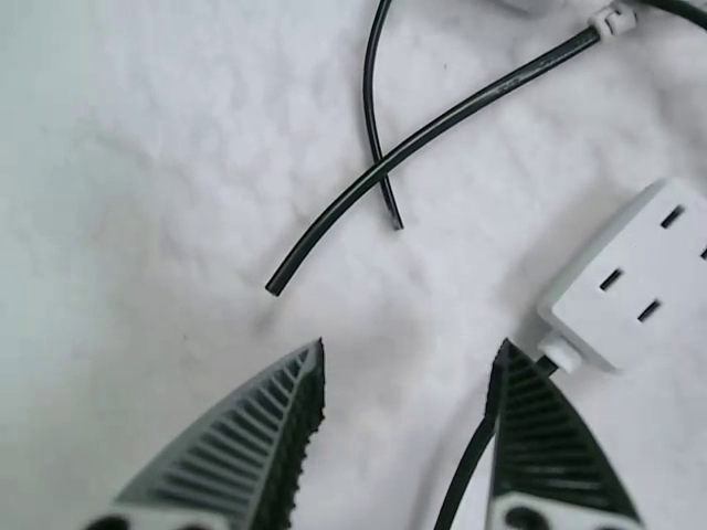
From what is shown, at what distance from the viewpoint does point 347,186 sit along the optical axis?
0.545ft

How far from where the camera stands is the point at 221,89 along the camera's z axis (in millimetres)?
179

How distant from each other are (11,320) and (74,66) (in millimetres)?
101

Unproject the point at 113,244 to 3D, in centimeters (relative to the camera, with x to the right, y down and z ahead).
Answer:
(-8.8, -0.7, 18.4)

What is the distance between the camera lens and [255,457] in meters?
0.09

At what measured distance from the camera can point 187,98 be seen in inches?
7.17

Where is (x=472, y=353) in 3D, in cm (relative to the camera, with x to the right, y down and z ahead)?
(3.6, 2.8, 15.3)

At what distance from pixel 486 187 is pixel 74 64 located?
0.537 ft

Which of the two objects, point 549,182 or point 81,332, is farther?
point 81,332

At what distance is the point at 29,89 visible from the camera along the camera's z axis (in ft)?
0.65

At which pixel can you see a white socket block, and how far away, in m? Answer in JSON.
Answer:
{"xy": [635, 276], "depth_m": 0.142}

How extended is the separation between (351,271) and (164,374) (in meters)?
0.08

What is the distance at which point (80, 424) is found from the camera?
18.0 centimetres

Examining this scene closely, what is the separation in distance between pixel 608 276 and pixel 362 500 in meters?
0.10

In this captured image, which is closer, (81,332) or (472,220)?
(472,220)

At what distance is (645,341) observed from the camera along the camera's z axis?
0.14 meters

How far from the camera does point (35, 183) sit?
0.634 feet

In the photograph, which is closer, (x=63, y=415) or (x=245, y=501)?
(x=245, y=501)
